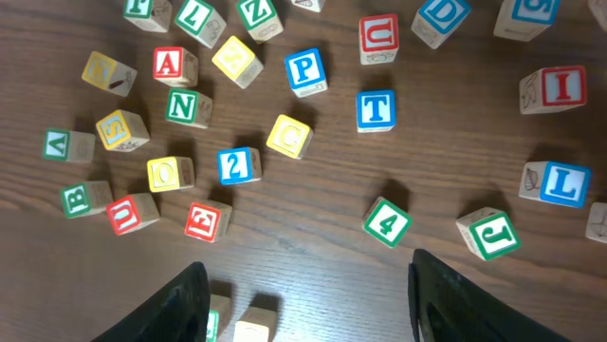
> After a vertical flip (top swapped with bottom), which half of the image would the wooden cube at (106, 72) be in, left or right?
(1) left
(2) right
1
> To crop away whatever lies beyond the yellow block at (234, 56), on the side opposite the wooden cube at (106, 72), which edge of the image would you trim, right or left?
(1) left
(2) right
2
